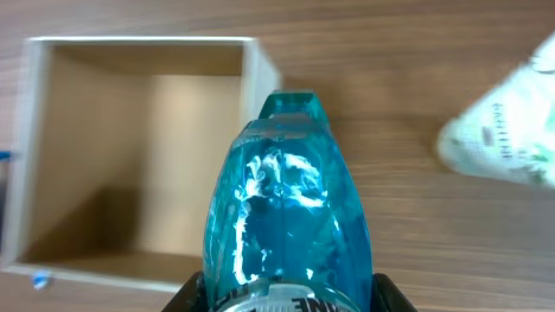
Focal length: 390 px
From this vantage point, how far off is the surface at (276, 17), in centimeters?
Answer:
Estimated at 38.4 centimeters.
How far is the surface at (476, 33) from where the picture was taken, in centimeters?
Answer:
34.3 centimeters or so.
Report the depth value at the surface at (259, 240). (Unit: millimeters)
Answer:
Depth: 77 millimeters.
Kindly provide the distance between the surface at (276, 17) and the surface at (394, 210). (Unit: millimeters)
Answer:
Close to 221 millimeters.
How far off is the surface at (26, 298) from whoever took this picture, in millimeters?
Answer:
Looks like 422 millimeters.
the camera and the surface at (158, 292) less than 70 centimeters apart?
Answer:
Yes
